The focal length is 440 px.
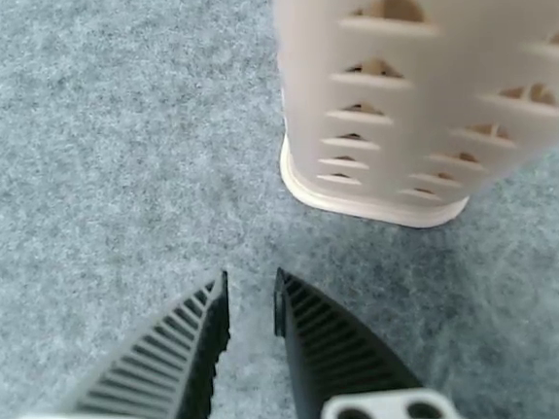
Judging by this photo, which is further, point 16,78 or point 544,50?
point 16,78

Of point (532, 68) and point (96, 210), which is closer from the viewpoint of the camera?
point (532, 68)

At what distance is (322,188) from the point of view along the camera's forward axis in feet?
0.468

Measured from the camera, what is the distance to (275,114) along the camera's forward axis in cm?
15.9

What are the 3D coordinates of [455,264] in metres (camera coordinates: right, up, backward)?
(0.059, -0.019, -0.150)

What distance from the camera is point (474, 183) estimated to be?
11.2cm

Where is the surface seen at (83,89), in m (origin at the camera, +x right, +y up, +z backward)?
(-0.072, 0.044, -0.160)

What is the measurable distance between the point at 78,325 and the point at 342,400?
105 millimetres

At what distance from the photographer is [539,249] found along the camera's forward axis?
15.1 cm

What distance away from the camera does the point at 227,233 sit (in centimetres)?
15.2

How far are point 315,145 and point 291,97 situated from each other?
2.0cm

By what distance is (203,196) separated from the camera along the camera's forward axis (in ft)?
0.505

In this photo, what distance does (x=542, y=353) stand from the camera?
0.146 meters

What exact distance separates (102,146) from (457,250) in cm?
12.9

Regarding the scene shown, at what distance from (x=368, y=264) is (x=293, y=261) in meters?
0.026

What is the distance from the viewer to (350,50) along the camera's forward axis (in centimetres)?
6.9

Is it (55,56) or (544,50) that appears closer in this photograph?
(544,50)
